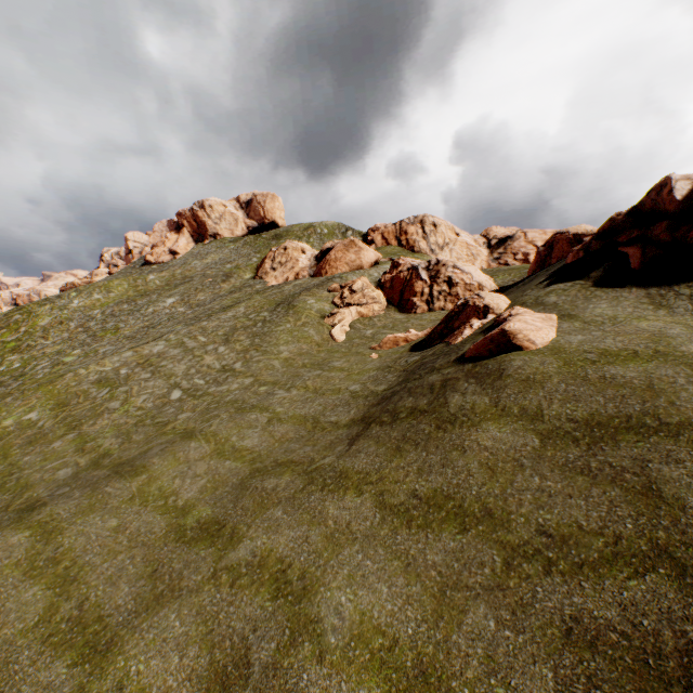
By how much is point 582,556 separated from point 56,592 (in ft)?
41.7

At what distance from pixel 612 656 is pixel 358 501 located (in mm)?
5785

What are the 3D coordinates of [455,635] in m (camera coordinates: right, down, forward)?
(1.94, 5.15, 6.18)

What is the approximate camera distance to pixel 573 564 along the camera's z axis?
21.3 ft

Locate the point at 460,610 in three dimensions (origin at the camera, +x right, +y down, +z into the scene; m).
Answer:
(2.15, 4.96, 6.52)

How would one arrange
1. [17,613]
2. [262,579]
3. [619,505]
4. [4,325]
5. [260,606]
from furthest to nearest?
[4,325] → [17,613] → [262,579] → [260,606] → [619,505]

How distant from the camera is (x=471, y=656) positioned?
19.1 ft

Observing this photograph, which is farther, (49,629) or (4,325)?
(4,325)

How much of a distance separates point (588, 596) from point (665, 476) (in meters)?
3.14

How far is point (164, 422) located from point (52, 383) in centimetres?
1376

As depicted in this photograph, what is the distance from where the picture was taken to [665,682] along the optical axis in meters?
4.62

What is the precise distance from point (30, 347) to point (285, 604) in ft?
175

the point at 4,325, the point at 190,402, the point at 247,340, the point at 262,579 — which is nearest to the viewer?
the point at 262,579

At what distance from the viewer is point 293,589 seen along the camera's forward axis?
7727mm

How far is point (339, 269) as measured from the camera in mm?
46250

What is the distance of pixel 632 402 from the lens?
910 cm

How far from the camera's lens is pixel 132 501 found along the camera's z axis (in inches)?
489

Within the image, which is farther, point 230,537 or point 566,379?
point 566,379

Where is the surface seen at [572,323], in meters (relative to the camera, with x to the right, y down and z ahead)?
(9.03, -0.93, 13.85)

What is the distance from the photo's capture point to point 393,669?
598 cm

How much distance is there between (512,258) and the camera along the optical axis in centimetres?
6141

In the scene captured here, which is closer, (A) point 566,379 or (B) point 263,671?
(B) point 263,671

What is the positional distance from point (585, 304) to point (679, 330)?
392cm
